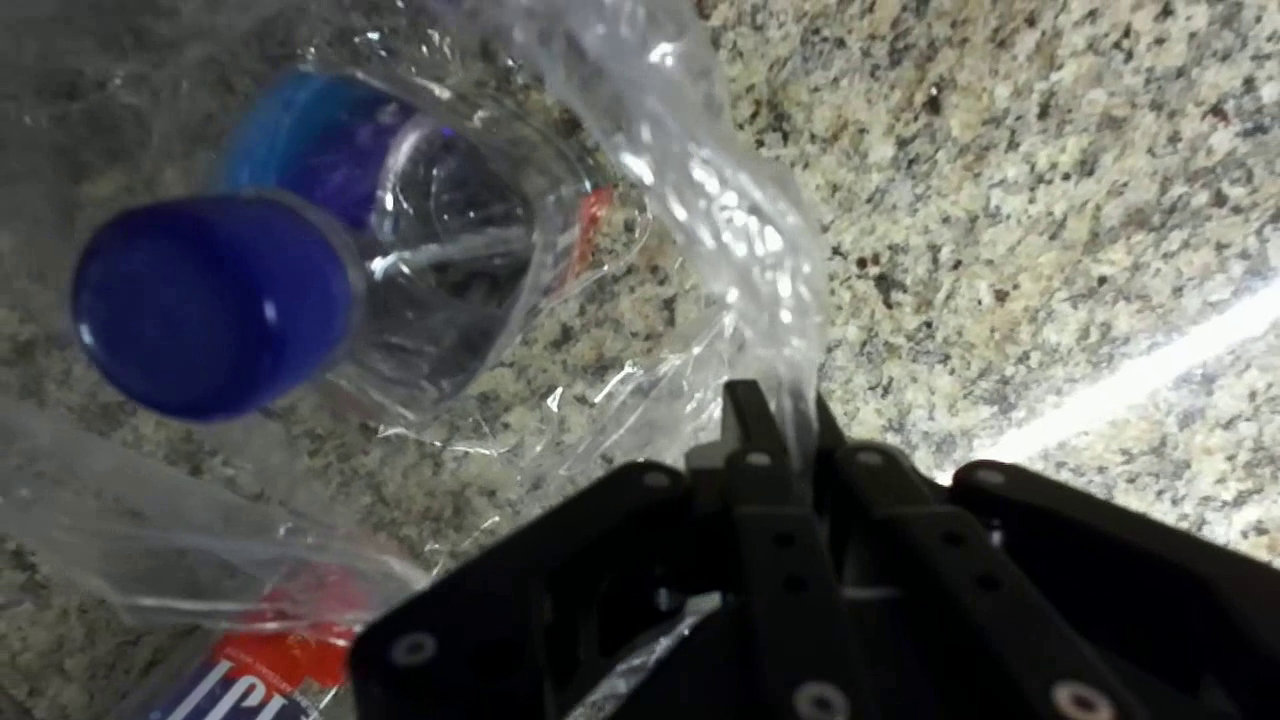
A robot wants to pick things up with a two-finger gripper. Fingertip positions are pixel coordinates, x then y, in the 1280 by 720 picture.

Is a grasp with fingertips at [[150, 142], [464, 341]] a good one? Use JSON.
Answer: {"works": true}

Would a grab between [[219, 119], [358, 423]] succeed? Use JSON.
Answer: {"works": true}

